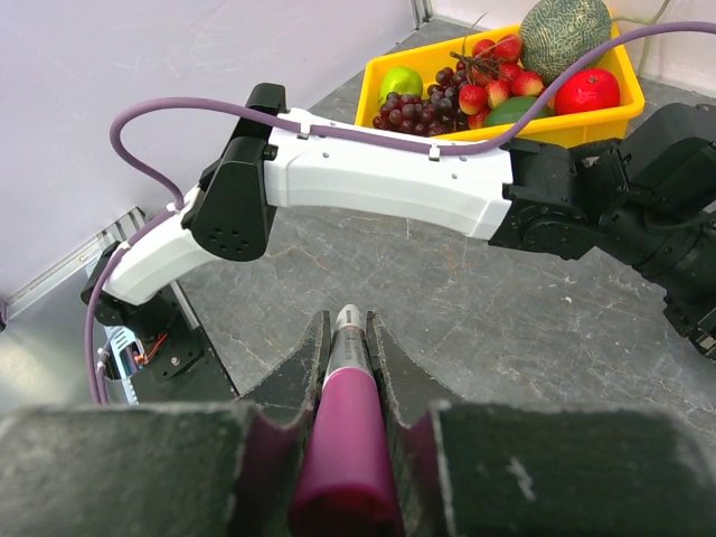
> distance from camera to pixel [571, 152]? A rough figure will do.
34 cm
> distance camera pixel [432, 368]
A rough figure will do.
47 cm
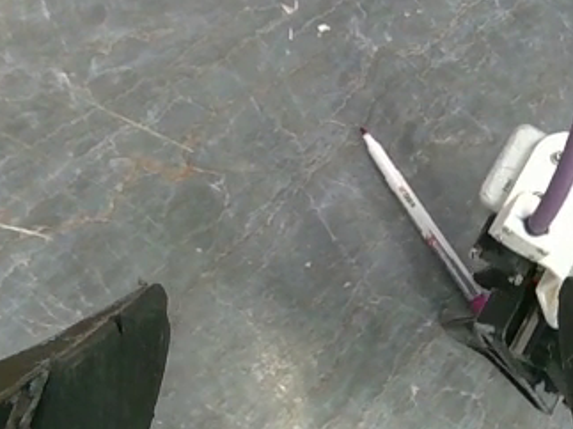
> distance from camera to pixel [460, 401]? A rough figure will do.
41 cm
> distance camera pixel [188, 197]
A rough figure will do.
40 cm
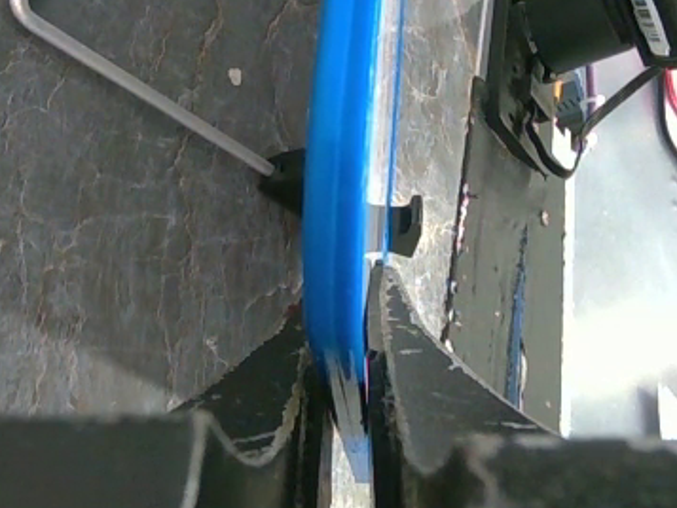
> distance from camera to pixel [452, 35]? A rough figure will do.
42 cm
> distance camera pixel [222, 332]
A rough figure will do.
24 cm
